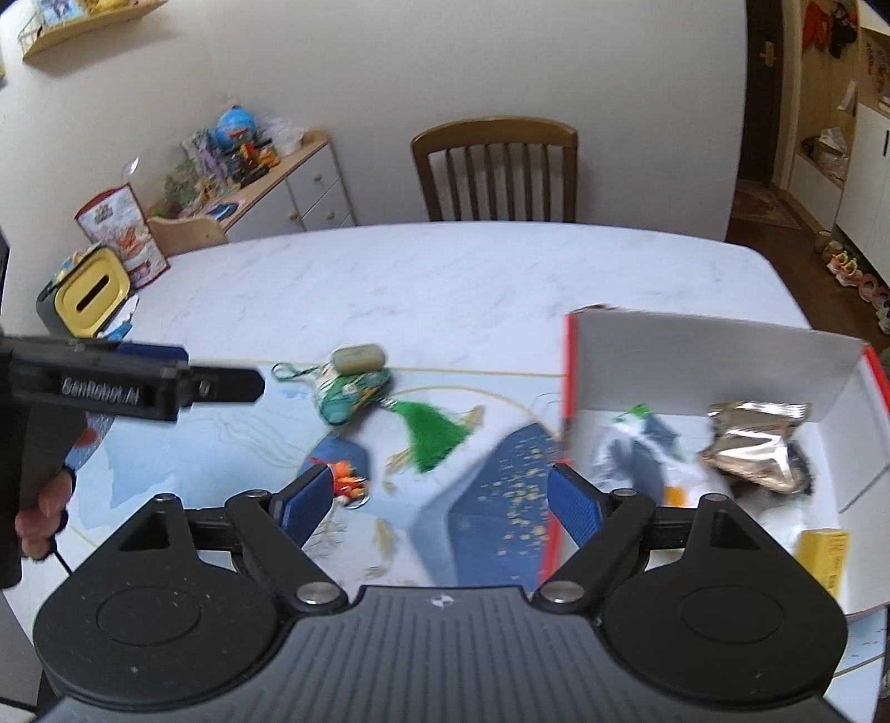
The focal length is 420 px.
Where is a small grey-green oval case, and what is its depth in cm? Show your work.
Pixel: (359, 359)
Edge pixels: (330, 364), (386, 355)
Apparent span = √((386 - 330)² + (364 - 355)²) = 57 px
Physical span ≈ 5.1 cm
Distance from the camera = focal length × physical span / apparent span = 420 × 5.1 / 57 = 37.6 cm
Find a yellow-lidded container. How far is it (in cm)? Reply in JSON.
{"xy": [89, 290], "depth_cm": 57.4}
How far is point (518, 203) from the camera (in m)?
1.126
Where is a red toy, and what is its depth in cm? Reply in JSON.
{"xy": [345, 479], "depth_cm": 32.8}
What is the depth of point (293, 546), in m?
0.069
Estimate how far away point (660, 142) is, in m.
0.943
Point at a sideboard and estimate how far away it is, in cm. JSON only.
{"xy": [290, 184], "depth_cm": 96.5}
